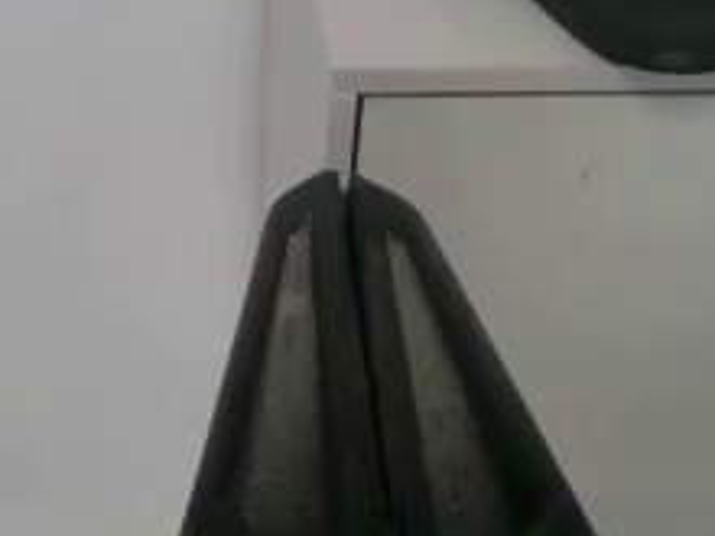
Q1. Do you think the surface at (635,56) or the surface at (209,284) is closer to the camera?
A1. the surface at (635,56)

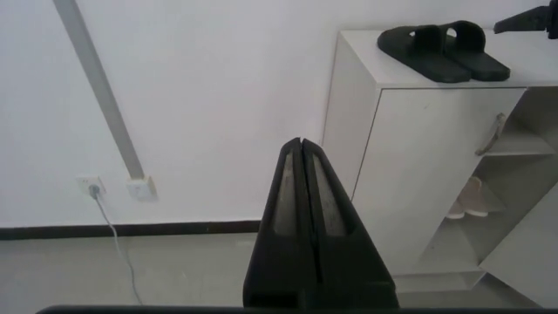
Q2. Do you think the surface at (543,77) or the surface at (282,88) is closer to the camera?
A2. the surface at (543,77)

